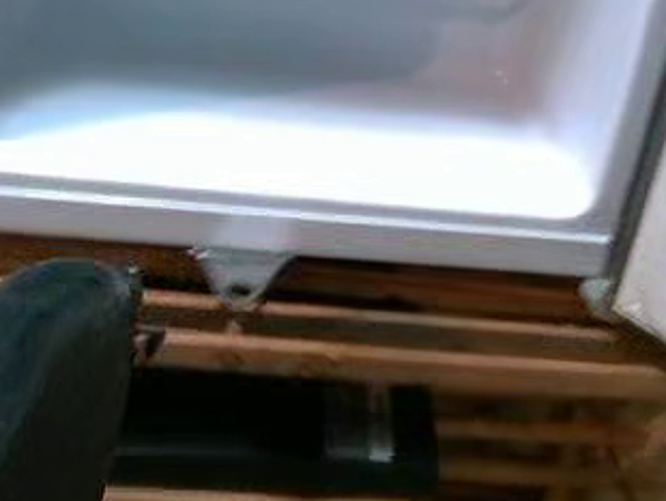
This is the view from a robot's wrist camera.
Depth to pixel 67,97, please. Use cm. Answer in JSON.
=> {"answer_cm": 50.7}
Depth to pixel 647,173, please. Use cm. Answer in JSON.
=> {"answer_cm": 39.6}
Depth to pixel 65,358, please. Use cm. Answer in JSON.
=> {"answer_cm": 7.6}
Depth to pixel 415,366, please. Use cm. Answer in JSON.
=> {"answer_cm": 40.1}
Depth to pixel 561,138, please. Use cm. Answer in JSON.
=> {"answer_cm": 46.1}
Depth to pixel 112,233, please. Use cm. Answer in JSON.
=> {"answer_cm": 43.7}
